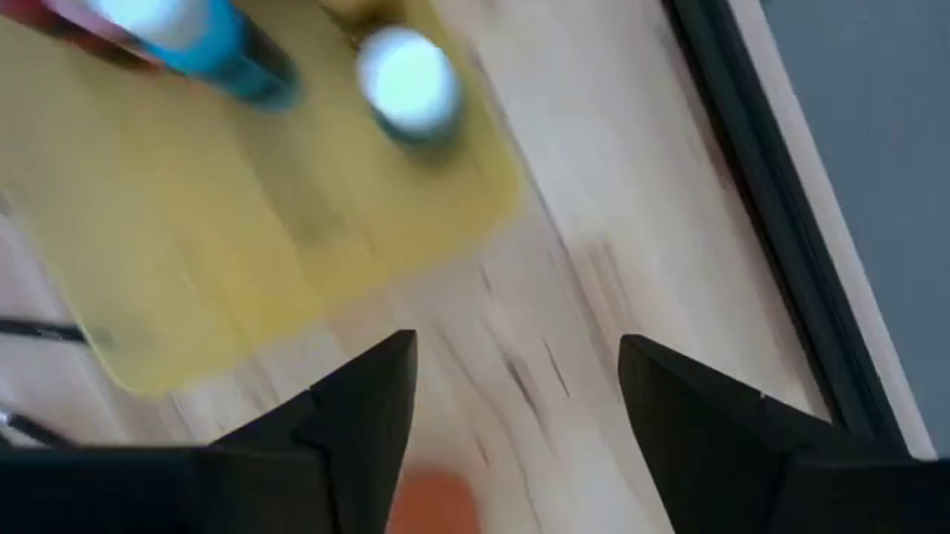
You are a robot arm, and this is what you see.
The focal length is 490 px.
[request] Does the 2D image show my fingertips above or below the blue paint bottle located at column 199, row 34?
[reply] Below.
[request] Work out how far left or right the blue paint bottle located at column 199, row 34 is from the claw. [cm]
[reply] 10.7 centimetres to the left.
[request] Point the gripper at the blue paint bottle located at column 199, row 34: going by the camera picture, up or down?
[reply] Up.
